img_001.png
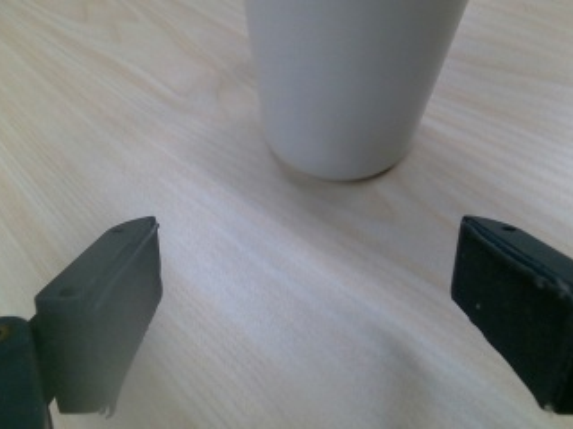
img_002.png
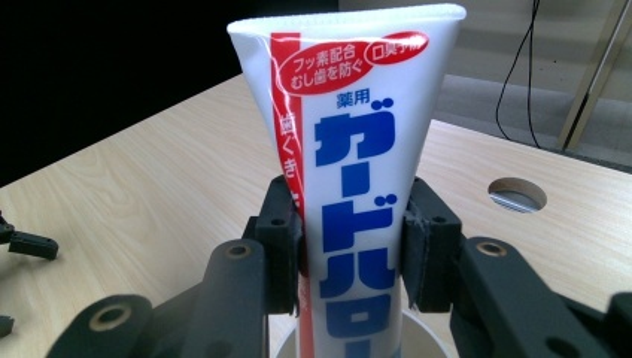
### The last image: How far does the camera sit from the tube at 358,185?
7.8 centimetres

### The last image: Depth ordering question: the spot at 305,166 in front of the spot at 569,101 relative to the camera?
Yes

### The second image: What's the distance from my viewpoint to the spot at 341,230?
8.2 centimetres

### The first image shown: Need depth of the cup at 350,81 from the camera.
12.2 centimetres

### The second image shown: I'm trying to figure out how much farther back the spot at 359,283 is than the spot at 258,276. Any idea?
2.4 centimetres

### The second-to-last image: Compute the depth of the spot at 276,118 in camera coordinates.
15.5 centimetres

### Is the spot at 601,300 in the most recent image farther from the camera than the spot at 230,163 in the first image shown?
Yes

